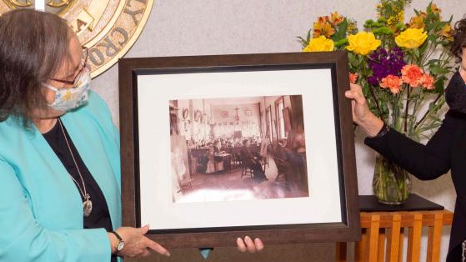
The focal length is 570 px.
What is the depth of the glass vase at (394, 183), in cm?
231.1
